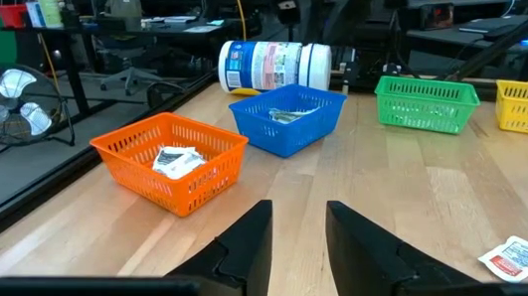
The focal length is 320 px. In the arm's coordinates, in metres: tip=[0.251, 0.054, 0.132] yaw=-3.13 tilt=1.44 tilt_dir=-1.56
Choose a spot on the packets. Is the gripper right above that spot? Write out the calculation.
Packets: at (527, 259)
Going straight down, the gripper lands: below the image
Error right in the image ≈ 0.215 m
Error up in the image ≈ 0.123 m
Image right, in the arm's axes = (cos(yaw), sin(yaw)) = (cos(-3.13), sin(-3.13)) = (-1.000, -0.012)
Image up, in the arm's axes = (-sin(yaw), cos(yaw)) = (0.012, -1.000)
Move = error right × image right + error up × image up = 0.215 × (-1.000, -0.012) + 0.123 × (0.012, -1.000) = (-0.214, -0.126) m
Goal = tip + move = (0.251, 0.054) + (-0.214, -0.126) = (0.037, -0.072) m
Distance to move = √((-0.214)² + (-0.126)²) = 0.248 m
Lined up (within 0.02 m)? 0.248 ≥ 0.02, so no
